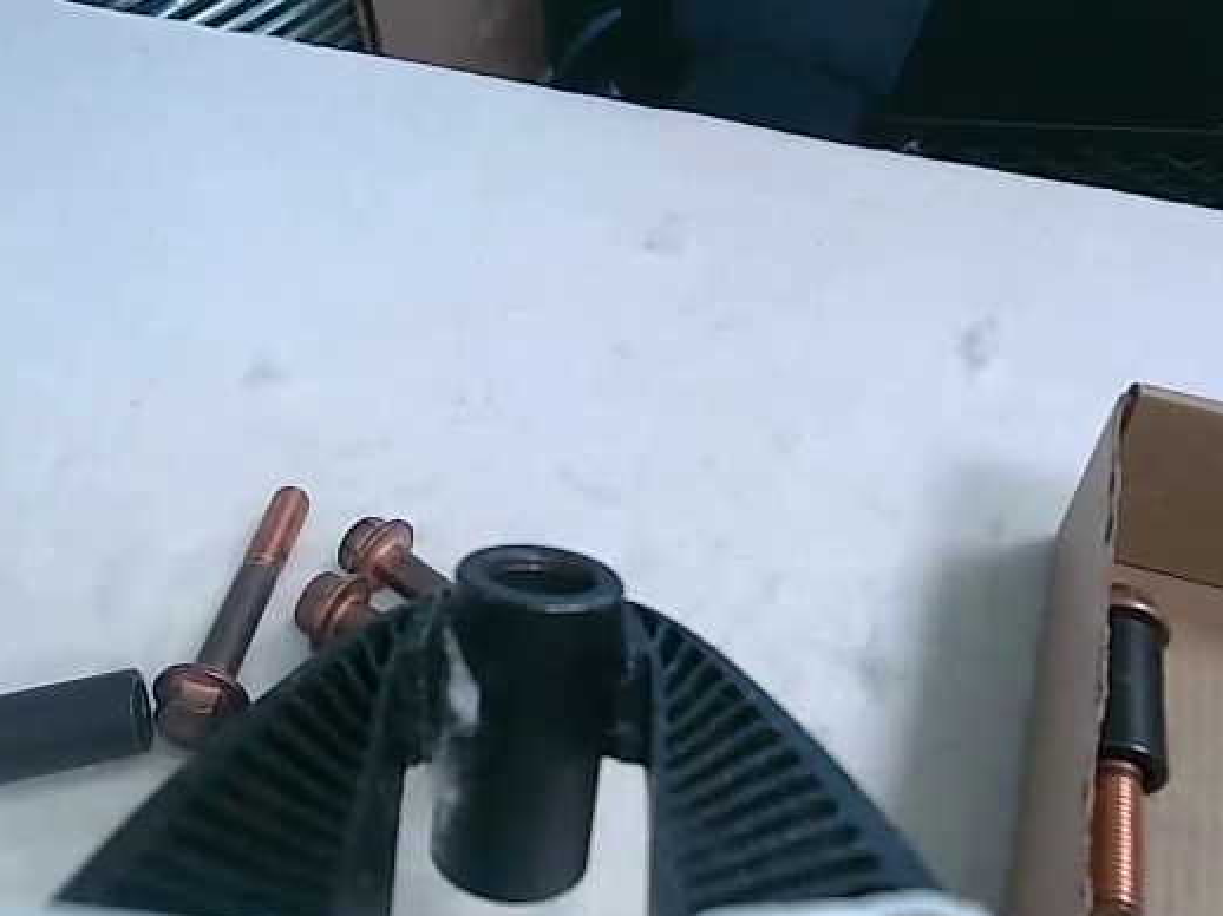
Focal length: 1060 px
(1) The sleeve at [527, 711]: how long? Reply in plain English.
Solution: Estimated 4.3 centimetres.
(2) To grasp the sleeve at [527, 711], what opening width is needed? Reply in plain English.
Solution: Roughly 2.0 centimetres.
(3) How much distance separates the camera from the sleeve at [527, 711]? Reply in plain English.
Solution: 12.5 centimetres or so.
